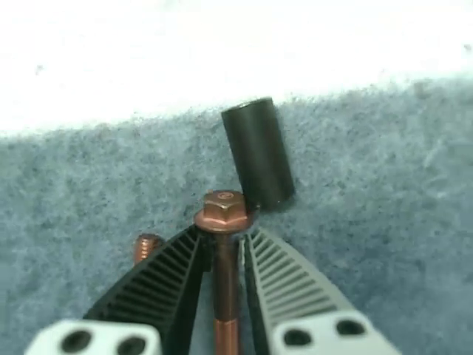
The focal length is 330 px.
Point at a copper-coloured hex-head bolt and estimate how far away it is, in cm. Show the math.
Location: (146, 242)
Endpoints: (134, 254), (156, 235)
Apparent size = √((156 - 134)² + (254 - 235)²) = 29 px
True size ≈ 1.1 cm
Depth = focal length × true size / apparent size = 330 × 1.1 / 29 = 12.5 cm
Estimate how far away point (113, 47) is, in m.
0.118
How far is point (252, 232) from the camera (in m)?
0.114
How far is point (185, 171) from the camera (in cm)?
12.5
